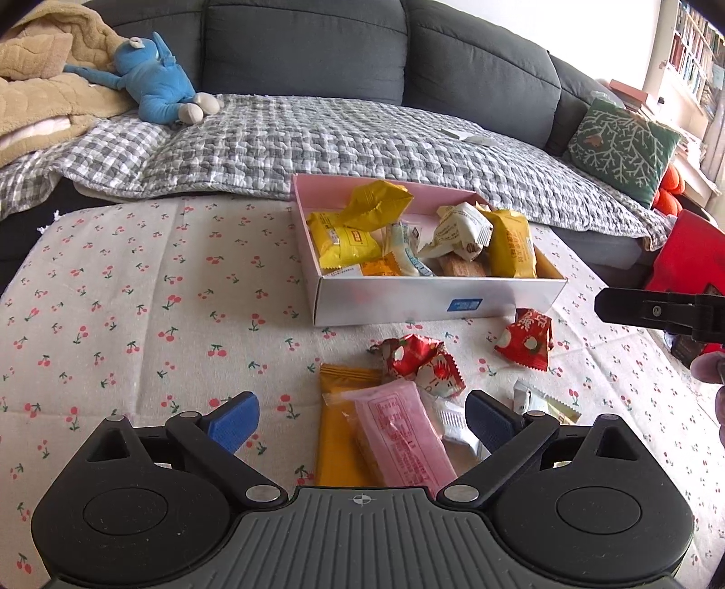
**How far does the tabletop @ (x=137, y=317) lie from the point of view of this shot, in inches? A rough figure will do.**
9 inches

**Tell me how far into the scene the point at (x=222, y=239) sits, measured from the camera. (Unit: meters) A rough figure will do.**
0.32 meters

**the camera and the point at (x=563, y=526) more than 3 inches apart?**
no

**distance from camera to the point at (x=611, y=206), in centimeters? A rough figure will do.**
61 centimeters

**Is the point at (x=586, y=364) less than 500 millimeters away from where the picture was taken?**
yes

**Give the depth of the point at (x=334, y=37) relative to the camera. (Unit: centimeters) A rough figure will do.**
67 centimeters

